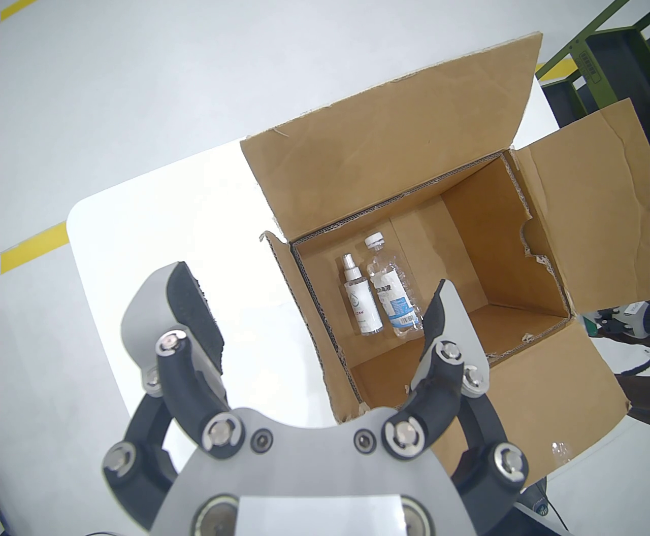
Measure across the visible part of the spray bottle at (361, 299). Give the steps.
True size ≈ 13.9 cm
Edge pixels: (345, 254), (373, 333)
Apparent size = √((373 - 345)² + (333 - 254)²) = 84 px
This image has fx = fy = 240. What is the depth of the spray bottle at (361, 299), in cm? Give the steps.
Distance = focal length · true size / apparent size = 240 · 13.9 / 84 = 39.7 cm
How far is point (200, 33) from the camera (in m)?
1.08
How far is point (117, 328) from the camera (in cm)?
42.4
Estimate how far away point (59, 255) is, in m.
1.04
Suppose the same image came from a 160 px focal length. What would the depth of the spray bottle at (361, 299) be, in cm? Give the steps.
Distance = focal length · true size / apparent size = 160 · 13.9 / 84 = 26.5 cm
